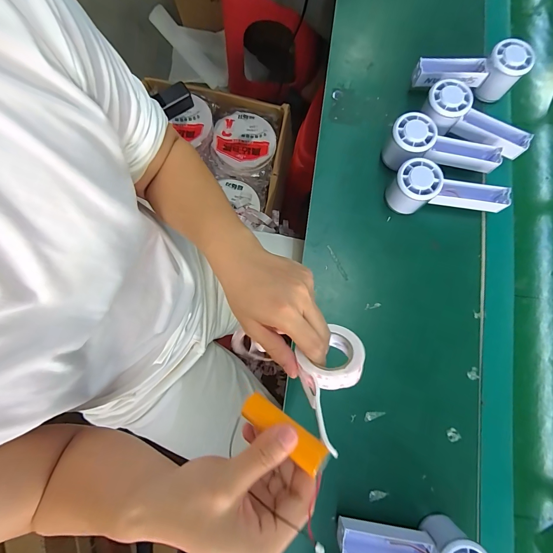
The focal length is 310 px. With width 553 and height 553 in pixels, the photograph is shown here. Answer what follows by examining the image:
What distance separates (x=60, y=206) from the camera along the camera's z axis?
0.724 feet

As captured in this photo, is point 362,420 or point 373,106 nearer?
point 362,420

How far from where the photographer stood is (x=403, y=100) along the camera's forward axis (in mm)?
488

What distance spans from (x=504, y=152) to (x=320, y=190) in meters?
0.267

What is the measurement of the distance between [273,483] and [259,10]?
1.212 m

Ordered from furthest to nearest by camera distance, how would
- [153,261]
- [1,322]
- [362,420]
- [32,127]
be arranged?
[362,420] → [153,261] → [1,322] → [32,127]

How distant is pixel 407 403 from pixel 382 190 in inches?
11.79

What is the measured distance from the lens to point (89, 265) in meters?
0.262

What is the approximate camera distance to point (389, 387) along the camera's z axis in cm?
40.1

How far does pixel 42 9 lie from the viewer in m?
0.191

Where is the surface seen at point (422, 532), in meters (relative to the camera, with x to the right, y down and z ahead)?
(0.165, 0.289, 0.347)

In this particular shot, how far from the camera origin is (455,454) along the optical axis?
0.379 metres

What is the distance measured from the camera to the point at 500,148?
42.4 cm

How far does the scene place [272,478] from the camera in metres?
0.239

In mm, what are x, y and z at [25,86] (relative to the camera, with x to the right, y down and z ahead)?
(-156, -118, 190)

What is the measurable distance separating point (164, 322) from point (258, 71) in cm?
144.7

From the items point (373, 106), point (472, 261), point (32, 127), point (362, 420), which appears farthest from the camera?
point (373, 106)

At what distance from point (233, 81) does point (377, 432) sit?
1266 mm

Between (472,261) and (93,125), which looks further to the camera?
(472,261)

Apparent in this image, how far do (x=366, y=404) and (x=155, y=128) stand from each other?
16.03 inches

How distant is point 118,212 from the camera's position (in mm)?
267

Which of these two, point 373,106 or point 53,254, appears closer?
point 53,254

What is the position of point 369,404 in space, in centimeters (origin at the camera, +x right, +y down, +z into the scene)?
(11.9, 16.4, 39.4)
